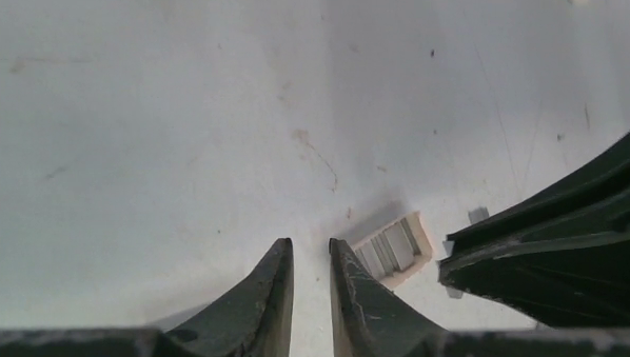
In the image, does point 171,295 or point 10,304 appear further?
point 171,295

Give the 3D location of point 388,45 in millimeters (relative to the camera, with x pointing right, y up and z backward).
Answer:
(48, 86, -297)

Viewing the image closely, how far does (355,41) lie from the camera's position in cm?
28.5

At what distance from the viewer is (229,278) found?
0.223m

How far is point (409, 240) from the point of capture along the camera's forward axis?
0.277 m

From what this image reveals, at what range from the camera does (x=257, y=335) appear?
7.3cm

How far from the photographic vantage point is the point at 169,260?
21.1 cm

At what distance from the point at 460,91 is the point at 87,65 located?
23.7 cm

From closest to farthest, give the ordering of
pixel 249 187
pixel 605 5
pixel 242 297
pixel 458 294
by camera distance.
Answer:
pixel 242 297 → pixel 249 187 → pixel 458 294 → pixel 605 5

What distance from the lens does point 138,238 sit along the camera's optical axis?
20.6 cm

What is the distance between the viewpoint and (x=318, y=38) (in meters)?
0.272

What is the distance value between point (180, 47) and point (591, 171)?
0.193 metres

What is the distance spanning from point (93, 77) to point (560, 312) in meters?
0.224

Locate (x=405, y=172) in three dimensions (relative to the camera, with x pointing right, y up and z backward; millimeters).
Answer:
(57, 4, -287)

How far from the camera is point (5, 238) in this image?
0.182 meters

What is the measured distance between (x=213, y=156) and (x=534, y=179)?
0.249 metres

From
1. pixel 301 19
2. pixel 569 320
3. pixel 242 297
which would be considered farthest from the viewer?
pixel 301 19

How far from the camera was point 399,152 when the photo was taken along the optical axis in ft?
0.943

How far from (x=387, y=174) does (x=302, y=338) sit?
0.110 meters

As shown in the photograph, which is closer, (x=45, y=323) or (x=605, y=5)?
(x=45, y=323)

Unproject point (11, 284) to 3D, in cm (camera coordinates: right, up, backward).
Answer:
(-12.3, -4.3, -18.0)

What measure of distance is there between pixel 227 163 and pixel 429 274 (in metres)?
0.144

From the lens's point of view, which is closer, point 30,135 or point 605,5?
point 30,135
